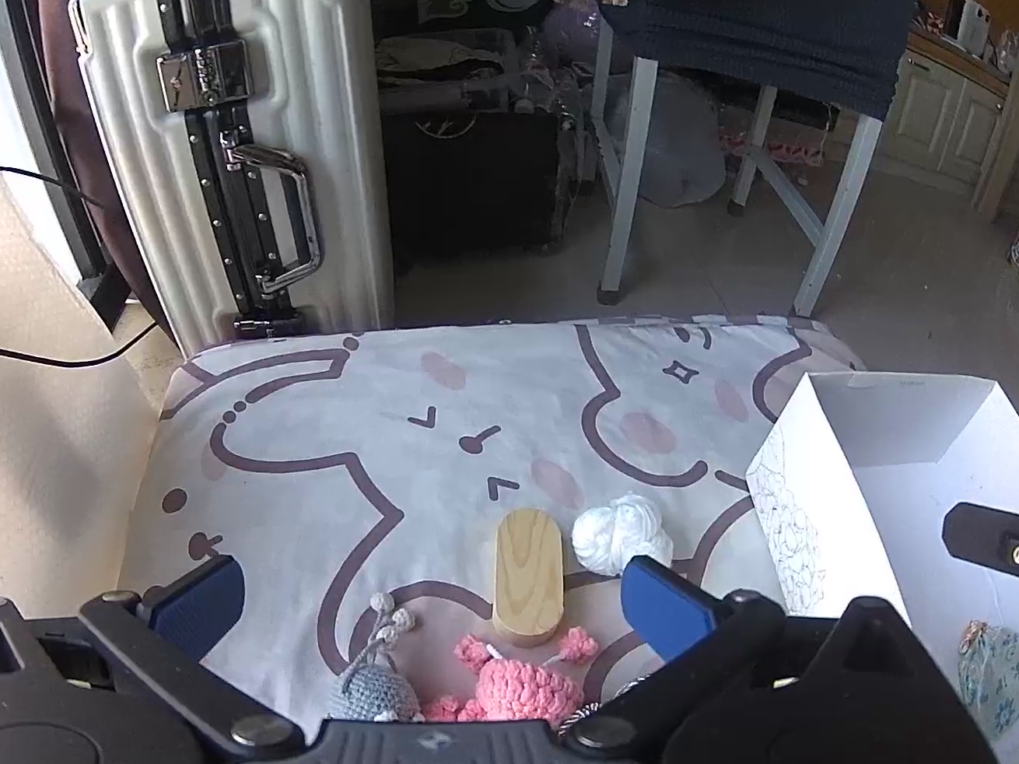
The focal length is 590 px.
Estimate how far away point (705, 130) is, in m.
0.88
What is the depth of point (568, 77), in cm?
79.2
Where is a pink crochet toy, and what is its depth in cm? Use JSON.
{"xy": [514, 688], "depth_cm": 29.2}
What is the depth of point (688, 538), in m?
0.39
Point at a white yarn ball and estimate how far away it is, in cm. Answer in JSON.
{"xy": [622, 530], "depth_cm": 34.7}
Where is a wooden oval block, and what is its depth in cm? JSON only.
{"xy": [527, 615], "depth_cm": 33.9}
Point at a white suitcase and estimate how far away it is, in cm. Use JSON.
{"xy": [229, 60], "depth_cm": 33.1}
